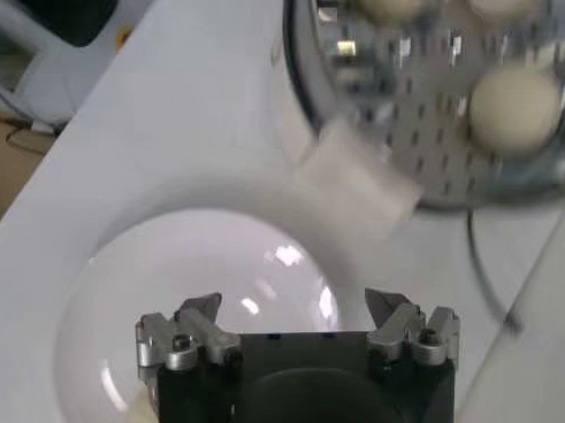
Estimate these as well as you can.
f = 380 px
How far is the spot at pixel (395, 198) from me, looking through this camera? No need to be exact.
Maybe 10in.
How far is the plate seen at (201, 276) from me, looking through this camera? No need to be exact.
Maybe 17in.
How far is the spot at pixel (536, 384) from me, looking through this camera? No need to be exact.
Maybe 20in.
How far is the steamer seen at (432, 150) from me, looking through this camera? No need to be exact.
Maybe 13in.
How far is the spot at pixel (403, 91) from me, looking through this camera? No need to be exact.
Maybe 13in.
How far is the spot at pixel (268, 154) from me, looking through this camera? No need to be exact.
Maybe 18in.
